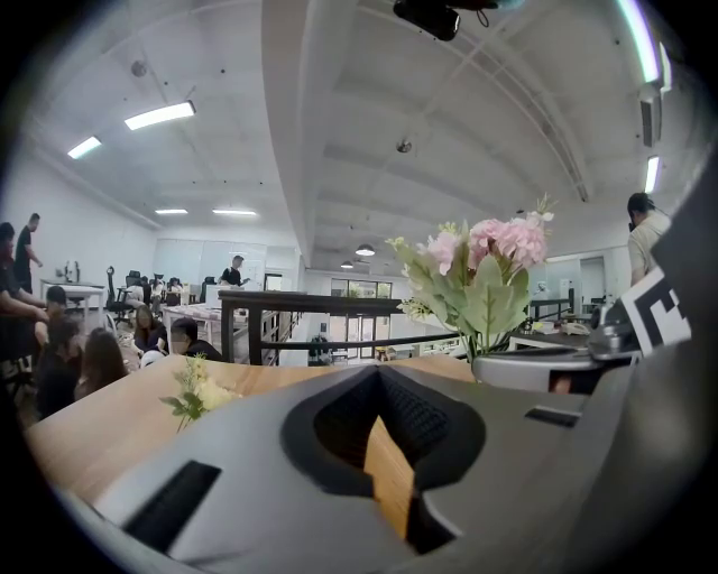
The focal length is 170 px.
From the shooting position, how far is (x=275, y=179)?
3.467 meters

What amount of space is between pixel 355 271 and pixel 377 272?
833 millimetres

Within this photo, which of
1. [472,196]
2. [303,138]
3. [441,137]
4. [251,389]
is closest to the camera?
[251,389]

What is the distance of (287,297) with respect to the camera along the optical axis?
2.539 ft

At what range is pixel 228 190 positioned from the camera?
11.584 feet

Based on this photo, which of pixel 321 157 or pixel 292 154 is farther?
pixel 321 157

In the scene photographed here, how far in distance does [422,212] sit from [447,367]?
16.047ft

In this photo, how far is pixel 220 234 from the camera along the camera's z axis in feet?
13.493

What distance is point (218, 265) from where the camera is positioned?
4.021 metres

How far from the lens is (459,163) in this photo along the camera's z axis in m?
2.668

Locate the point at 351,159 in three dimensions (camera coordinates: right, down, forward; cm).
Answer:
(-29.5, -246.1, 291.2)

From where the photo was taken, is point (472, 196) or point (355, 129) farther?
point (472, 196)

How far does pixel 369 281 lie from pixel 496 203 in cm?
473.0

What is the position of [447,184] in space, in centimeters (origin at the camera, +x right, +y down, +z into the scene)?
(186.5, -230.8, 338.6)

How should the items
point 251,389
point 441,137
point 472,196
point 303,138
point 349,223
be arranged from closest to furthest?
point 251,389 < point 303,138 < point 441,137 < point 472,196 < point 349,223

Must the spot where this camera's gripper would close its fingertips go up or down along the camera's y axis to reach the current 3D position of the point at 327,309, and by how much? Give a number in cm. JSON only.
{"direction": "down", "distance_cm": 8.3}

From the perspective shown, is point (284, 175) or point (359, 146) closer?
point (284, 175)

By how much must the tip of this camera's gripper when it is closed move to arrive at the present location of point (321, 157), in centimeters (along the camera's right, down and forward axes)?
(-88.4, -250.8, 267.4)

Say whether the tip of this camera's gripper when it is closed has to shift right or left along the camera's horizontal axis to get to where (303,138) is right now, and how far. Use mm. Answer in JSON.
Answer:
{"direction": "left", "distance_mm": 586}

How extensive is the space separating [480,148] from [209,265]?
279.88 inches

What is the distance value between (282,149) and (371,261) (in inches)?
199.67

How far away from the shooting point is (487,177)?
2869 mm

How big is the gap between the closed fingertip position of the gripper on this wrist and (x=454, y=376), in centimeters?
66.1

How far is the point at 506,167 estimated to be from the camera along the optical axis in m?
2.379

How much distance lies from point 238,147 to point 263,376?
4091 mm

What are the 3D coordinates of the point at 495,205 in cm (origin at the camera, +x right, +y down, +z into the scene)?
(357.2, -217.0, 379.2)

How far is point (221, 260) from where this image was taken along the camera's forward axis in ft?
13.342
